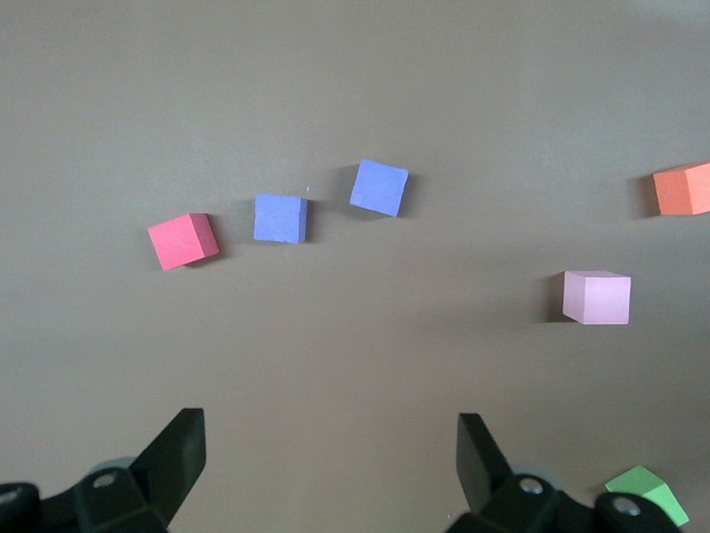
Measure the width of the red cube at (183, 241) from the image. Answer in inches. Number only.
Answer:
3.1
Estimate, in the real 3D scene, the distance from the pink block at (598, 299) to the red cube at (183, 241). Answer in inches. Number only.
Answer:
21.3
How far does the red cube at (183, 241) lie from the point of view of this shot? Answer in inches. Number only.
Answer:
21.9
